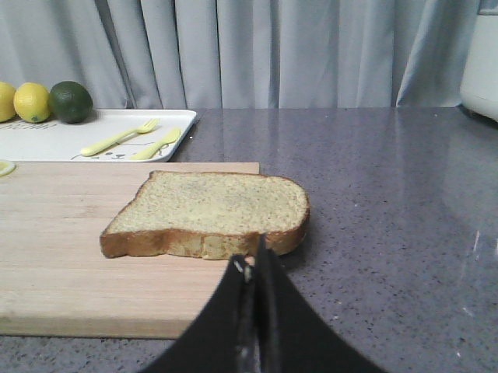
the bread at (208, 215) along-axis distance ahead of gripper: 155 millimeters
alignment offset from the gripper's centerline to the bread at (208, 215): left: 32 millimeters; down: 54 millimeters
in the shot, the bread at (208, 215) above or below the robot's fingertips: above
